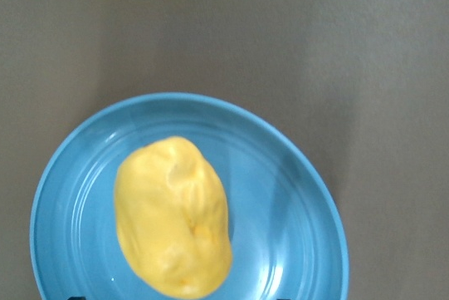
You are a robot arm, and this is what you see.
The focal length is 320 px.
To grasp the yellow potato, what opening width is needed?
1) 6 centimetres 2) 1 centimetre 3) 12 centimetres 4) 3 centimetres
1
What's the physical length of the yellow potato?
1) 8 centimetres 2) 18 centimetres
1
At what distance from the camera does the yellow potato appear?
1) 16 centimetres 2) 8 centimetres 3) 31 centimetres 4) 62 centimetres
1
